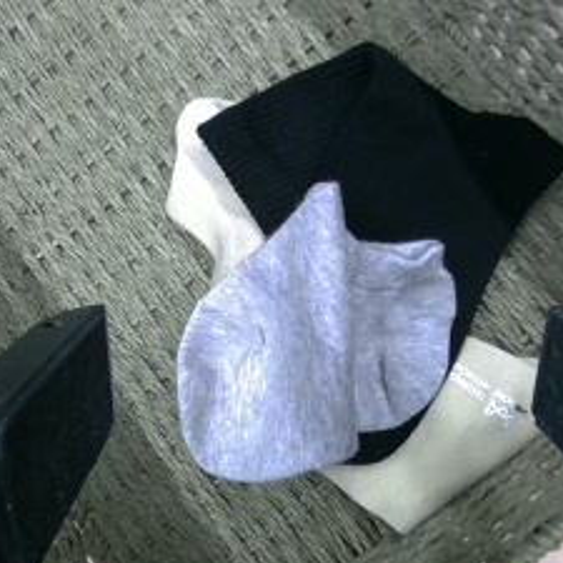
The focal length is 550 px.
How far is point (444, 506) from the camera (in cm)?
20.0
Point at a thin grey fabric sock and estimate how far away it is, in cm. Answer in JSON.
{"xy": [311, 351], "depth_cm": 15.8}
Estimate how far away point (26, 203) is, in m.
0.245
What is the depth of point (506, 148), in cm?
20.9
